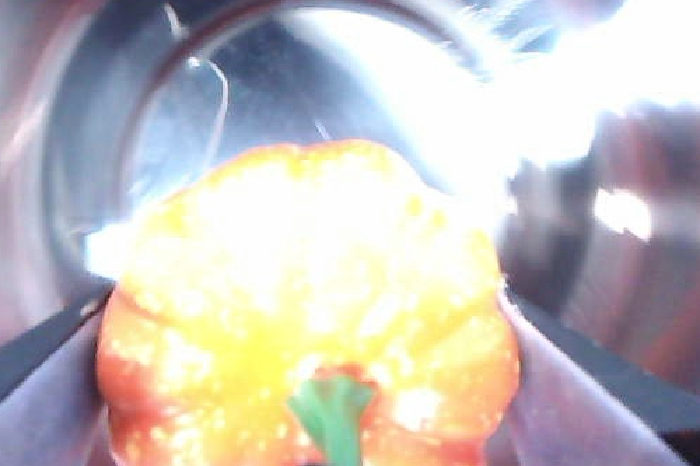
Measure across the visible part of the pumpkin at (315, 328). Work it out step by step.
Actual size ≈ 7.0 cm
Edges: (101, 328), (508, 328)
Size in pixels = 508 - 101 = 407 px
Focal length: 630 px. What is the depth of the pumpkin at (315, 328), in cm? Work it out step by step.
Distance = focal length × actual size / size in pixels = 630 × 7.0 / 407 = 10.8 cm
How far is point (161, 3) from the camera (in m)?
0.188
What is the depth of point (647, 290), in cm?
17.9
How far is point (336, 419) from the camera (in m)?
0.093
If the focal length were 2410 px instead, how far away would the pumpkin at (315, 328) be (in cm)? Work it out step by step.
Distance = focal length × actual size / size in pixels = 2410 × 7.0 / 407 = 41.4 cm
